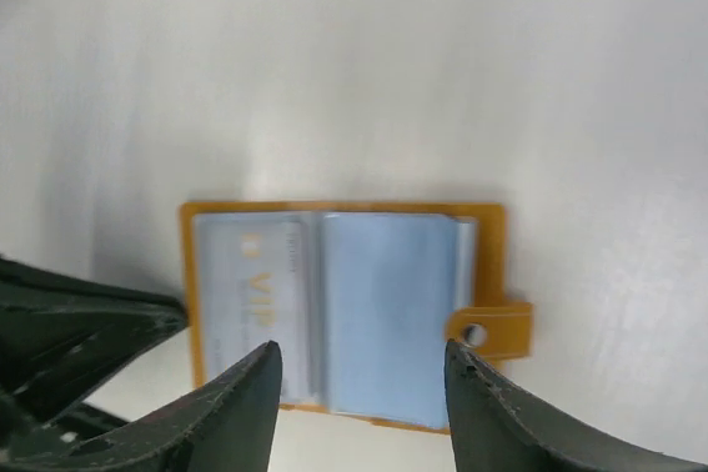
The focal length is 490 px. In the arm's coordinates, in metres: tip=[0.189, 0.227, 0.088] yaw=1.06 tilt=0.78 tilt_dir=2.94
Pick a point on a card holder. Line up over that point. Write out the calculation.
Card holder: at (362, 287)
Spot straight below the gripper: (413, 309)
Gap right in the image ≈ -0.025 m
Gap up in the image ≈ 0.008 m
Image right, in the arm's axes = (cos(yaw), sin(yaw)) = (cos(1.06), sin(1.06)) = (0.489, 0.872)
Image up, in the arm's axes = (-sin(yaw), cos(yaw)) = (-0.872, 0.489)
Move = gap right × image right + gap up × image up = -0.025 × (0.489, 0.872) + 0.008 × (-0.872, 0.489) = (-0.019, -0.018) m
Goal = tip + move = (0.189, 0.227) + (-0.019, -0.018) = (0.170, 0.209) m
Length of the move = √((-0.019)² + (-0.018)²) = 0.026 m
Lined up to begin with (within 0.02 m)? 0.026 ≥ 0.02, so no
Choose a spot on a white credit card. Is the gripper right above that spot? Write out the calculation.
White credit card: at (251, 254)
Spot straight below the gripper: (413, 309)
Gap right in the image ≈ -0.083 m
Gap up in the image ≈ 0.023 m
Image right, in the arm's axes = (cos(yaw), sin(yaw)) = (cos(1.06), sin(1.06)) = (0.489, 0.872)
Image up, in the arm's axes = (-sin(yaw), cos(yaw)) = (-0.872, 0.489)
Move = gap right × image right + gap up × image up = -0.083 × (0.489, 0.872) + 0.023 × (-0.872, 0.489) = (-0.061, -0.061) m
Goal = tip + move = (0.189, 0.227) + (-0.061, -0.061) = (0.128, 0.166) m
Length of the move = √((-0.061)² + (-0.061)²) = 0.086 m
Lined up (within 0.02 m)? 0.086 ≥ 0.02, so no
